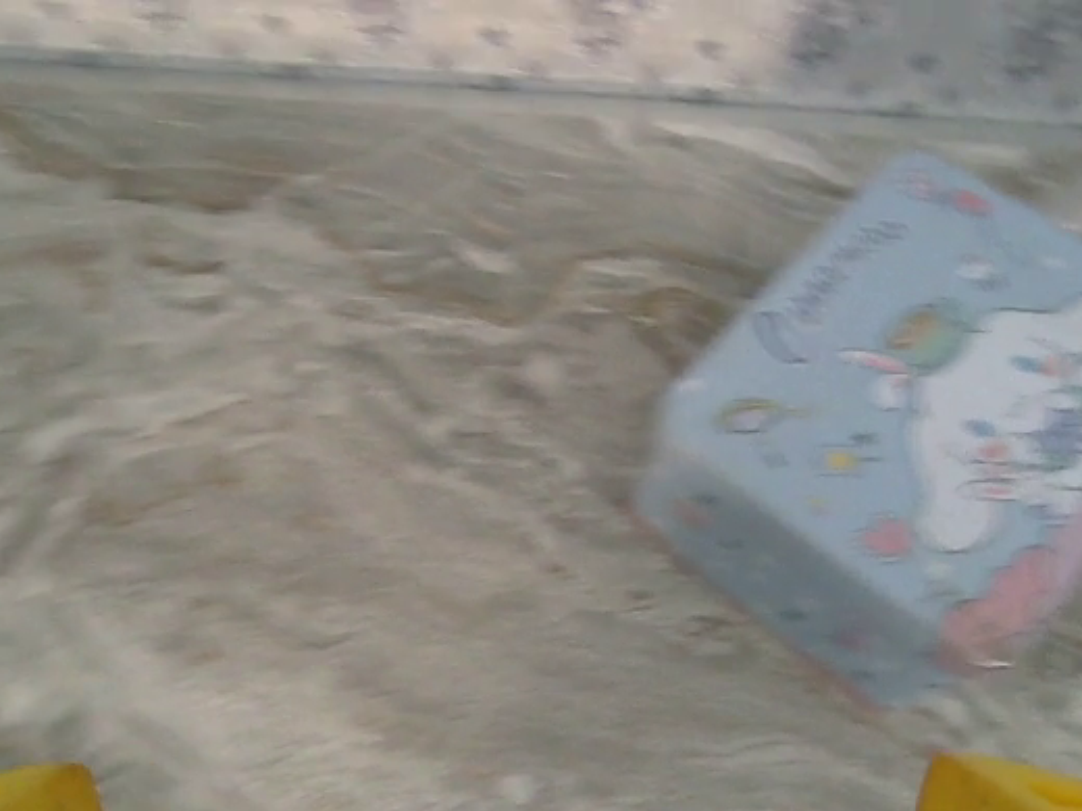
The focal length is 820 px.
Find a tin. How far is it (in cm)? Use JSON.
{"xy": [920, 416], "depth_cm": 26.3}
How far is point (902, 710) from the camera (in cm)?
29.6
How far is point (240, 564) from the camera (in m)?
0.311
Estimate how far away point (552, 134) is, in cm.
42.2
